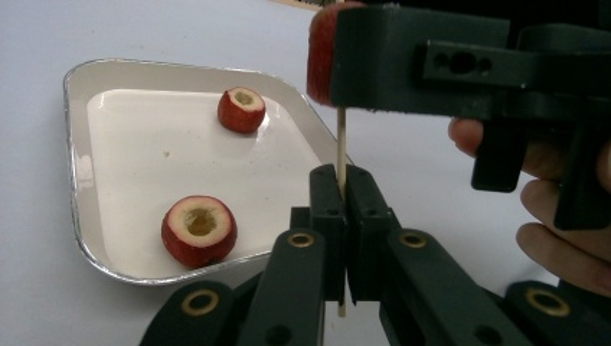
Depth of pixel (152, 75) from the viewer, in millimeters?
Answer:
204 millimeters
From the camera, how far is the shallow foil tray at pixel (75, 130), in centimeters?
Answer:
15.2 centimeters
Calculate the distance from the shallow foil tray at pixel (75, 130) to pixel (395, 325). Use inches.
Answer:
6.5 inches
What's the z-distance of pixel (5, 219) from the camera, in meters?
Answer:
0.125 meters
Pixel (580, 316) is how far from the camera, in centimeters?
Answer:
5.1 centimeters
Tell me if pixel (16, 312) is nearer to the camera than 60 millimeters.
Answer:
Nope
